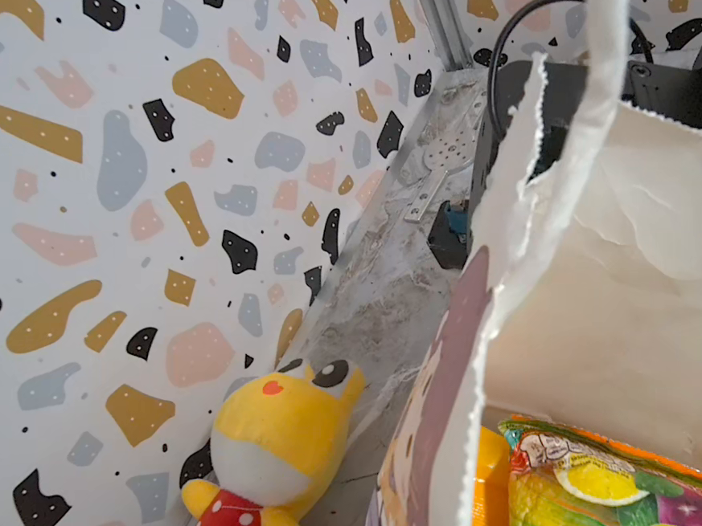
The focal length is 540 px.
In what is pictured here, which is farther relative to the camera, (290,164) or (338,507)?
(290,164)

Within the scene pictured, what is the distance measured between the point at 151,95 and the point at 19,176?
0.108 m

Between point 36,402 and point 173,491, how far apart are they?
132 millimetres

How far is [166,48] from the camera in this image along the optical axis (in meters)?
0.467

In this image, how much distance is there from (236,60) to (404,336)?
263 mm

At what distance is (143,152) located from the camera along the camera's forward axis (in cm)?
45.6

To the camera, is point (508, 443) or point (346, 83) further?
point (346, 83)

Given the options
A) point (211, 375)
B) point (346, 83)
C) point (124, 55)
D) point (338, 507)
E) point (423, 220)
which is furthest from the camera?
point (346, 83)

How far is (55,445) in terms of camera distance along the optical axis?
41.3 cm

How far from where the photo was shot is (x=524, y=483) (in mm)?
161

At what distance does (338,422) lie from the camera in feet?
1.253

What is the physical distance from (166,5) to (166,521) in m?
0.382

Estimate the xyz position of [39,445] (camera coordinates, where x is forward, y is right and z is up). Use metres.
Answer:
(0.405, -0.204, -0.118)

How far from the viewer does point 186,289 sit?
48.5 cm

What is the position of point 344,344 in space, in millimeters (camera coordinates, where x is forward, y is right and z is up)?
(499, -2, -72)

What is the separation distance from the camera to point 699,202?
0.138m

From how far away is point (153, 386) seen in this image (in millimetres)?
464

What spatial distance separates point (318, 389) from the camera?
0.393 meters

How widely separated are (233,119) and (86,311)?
0.191m

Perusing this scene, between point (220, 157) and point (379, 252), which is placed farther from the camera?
point (379, 252)

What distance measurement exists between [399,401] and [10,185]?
0.287 m

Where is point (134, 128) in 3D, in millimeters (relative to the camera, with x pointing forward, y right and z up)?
(450, -150, 87)

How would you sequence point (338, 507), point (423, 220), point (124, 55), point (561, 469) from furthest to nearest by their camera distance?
point (423, 220) → point (124, 55) → point (338, 507) → point (561, 469)
